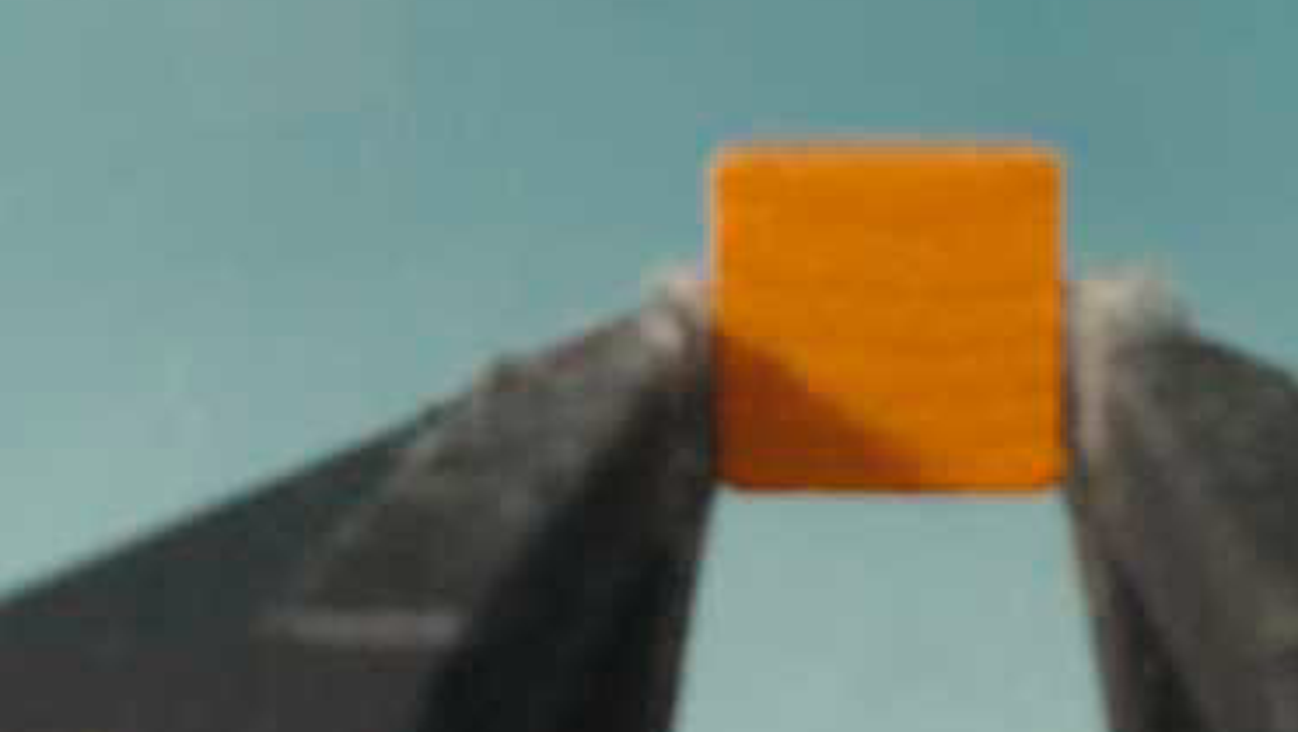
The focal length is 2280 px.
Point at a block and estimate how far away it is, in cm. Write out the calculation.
Position in the image: (890, 316)
Opposite edges: (711, 320), (1065, 320)
Size in pixels = 1065 - 711 = 354 px
Real size: about 2.4 cm
Distance = focal length * real size / size in pixels = 2280 * 2.4 / 354 = 15.5 cm
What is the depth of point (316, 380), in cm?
28.8
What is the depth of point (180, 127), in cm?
28.8
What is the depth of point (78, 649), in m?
0.089
